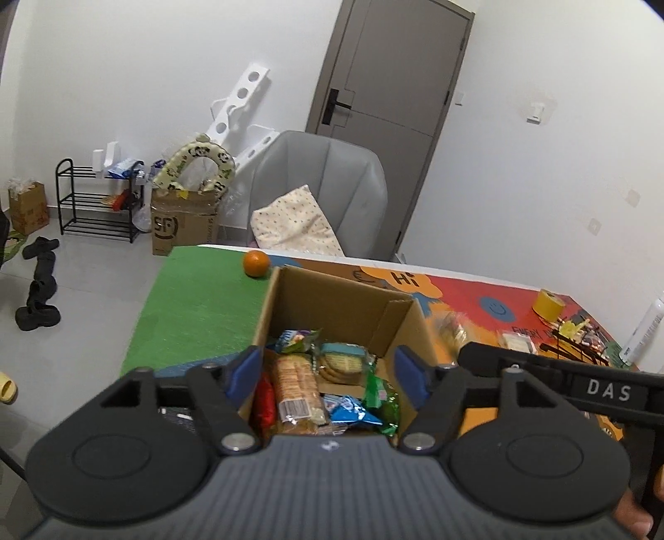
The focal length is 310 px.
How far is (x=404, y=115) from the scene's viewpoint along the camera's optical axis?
1795 millimetres

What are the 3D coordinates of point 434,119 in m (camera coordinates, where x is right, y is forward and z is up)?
(0.723, 1.830, 1.078)

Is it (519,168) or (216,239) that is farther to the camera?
(216,239)

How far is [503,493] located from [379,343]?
1.080 feet

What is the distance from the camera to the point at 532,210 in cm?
111.9

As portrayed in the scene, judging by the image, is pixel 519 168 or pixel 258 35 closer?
pixel 519 168

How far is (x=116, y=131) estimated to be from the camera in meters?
1.46

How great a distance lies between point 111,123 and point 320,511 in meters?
2.21

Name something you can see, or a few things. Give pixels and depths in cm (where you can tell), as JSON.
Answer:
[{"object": "black wire rack", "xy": [580, 340]}, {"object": "white bottle", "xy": [645, 328]}, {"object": "yellow tape roll", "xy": [548, 302], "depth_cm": 61.0}, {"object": "open cardboard box", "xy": [353, 299], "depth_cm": 33.6}, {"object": "orange fruit", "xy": [256, 263], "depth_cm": 46.4}, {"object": "grey chair", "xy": [320, 190], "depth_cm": 110.1}]

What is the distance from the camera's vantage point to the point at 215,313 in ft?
1.25

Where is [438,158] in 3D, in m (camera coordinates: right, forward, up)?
(0.741, 1.894, 0.807)

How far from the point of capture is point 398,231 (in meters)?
2.27

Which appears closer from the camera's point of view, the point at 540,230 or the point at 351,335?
the point at 351,335

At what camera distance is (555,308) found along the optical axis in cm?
60.1

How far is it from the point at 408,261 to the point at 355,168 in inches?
48.44

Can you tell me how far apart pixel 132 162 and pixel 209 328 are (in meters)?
1.77

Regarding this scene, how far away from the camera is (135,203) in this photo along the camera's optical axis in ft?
5.47

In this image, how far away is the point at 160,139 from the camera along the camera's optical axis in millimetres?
1581
